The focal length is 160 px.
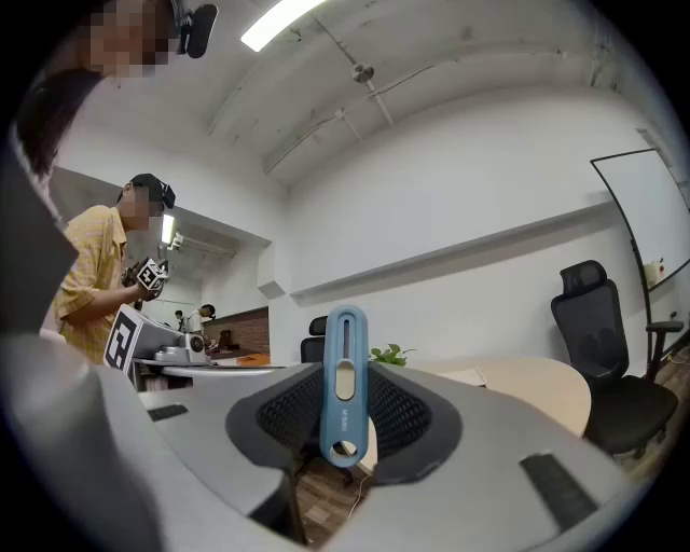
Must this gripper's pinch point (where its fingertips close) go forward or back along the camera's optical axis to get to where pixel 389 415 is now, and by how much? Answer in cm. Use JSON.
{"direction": "back", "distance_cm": 3.4}

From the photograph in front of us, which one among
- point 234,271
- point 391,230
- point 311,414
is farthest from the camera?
point 234,271

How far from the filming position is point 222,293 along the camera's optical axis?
341.3cm

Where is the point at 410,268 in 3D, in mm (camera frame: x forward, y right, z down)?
(1235, 525, -67)

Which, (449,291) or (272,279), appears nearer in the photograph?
(449,291)

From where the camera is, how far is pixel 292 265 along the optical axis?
184.2 cm

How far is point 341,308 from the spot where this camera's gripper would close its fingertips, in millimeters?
32

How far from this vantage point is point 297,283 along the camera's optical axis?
1743 millimetres

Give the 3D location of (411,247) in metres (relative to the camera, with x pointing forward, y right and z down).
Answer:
(1.108, 0.483, -0.216)

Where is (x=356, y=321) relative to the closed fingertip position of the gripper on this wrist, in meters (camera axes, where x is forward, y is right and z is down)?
(0.003, 0.015, -0.022)

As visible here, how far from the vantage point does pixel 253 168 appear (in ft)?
5.86

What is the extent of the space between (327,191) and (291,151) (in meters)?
0.76

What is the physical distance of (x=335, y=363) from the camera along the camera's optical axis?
0.10 m

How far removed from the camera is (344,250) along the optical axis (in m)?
1.45

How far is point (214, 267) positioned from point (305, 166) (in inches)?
174.13

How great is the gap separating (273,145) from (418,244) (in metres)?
2.24

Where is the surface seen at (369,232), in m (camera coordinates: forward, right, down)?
(1.334, 0.212, -0.381)

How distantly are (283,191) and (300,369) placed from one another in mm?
2618

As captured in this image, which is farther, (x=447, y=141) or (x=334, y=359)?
(x=447, y=141)

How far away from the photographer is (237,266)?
306.1cm

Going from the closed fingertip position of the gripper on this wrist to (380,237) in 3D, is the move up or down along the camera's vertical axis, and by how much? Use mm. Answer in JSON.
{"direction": "up", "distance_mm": 372}

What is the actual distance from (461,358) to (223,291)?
4477mm

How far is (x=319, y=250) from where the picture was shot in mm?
1624

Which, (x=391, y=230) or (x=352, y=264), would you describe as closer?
(x=391, y=230)

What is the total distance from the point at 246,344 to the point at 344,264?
258.8 centimetres

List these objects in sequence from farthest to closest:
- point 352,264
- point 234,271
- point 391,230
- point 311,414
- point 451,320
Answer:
1. point 234,271
2. point 352,264
3. point 391,230
4. point 451,320
5. point 311,414

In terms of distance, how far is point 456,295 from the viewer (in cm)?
100.8
